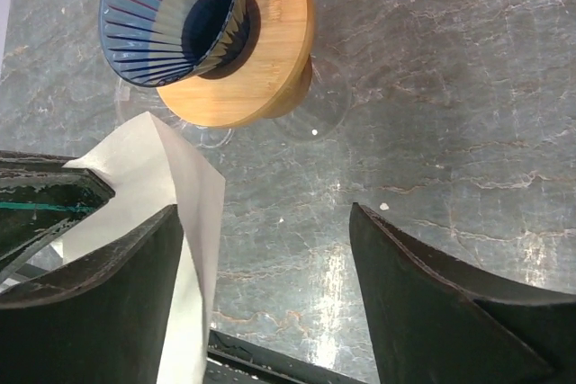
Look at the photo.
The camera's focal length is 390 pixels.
1. How far ahead of your fingertips is the blue ribbed cone at pixel (173, 2), counting only the way the gripper faces?
Roughly 15.6 centimeters
2. pointing line of jaws within 2 centimeters of the blue ribbed cone at pixel (173, 2)
No
